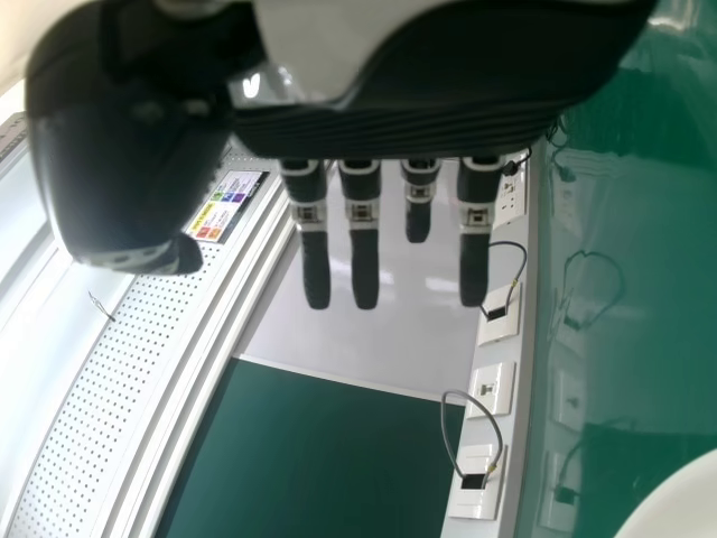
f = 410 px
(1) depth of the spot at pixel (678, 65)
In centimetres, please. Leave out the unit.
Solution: 38.0
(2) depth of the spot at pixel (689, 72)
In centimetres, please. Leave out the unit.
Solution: 35.8
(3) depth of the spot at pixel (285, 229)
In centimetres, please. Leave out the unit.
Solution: 103.2
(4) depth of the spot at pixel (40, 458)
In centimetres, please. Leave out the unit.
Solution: 67.1
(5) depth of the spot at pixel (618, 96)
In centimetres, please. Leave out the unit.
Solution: 49.1
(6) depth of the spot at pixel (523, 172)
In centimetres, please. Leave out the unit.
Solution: 84.0
